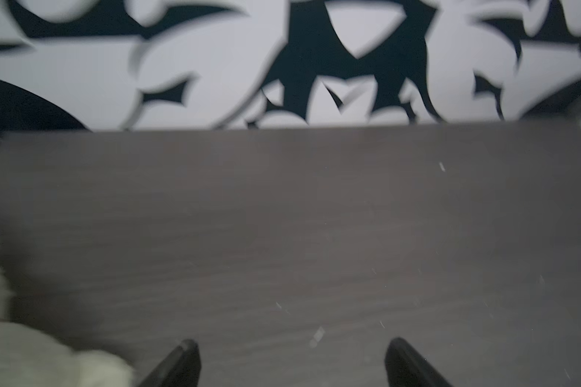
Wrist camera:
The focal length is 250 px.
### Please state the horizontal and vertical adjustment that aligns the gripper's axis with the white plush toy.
Move 21.1 cm to the left and 10.5 cm down.

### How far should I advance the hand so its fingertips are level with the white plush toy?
About 5.2 cm.

